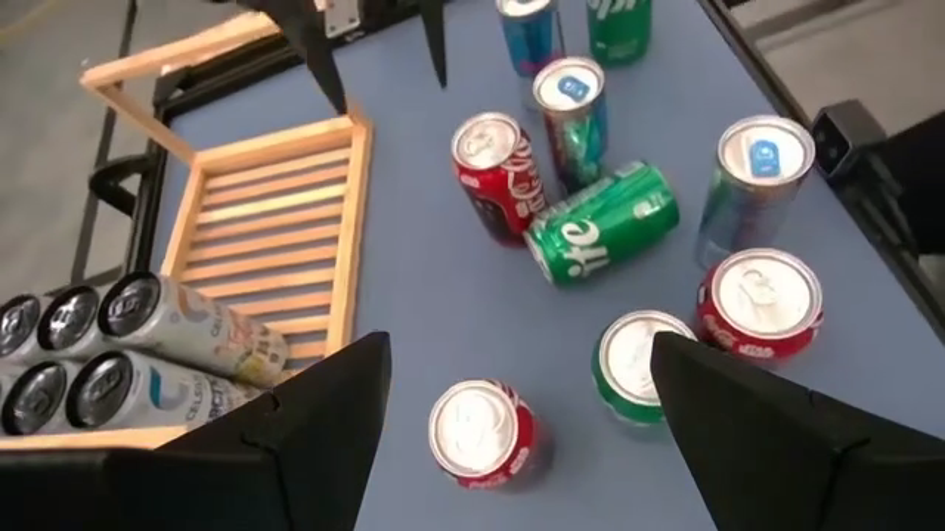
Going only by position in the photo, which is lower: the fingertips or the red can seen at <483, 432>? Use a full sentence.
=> The red can seen at <483, 432> is lower in the photo.
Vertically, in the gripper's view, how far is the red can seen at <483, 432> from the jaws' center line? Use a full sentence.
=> In the gripper's frame, the red can seen at <483, 432> sits relative to its pointing line, up or down, at 5.1 inches down.
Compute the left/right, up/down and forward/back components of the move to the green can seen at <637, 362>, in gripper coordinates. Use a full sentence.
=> Measured from the fingertips in the gripper's own frame, the green can seen at <637, 362> lies 3.2 inches right, 3.5 inches down and 5.6 inches forward.
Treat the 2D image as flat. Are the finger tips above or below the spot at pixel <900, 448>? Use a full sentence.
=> The finger tips appear above the spot at pixel <900, 448> in the 2D image.
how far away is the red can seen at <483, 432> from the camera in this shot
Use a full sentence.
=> The range from the camera to the red can seen at <483, 432> is 11.0 inches.
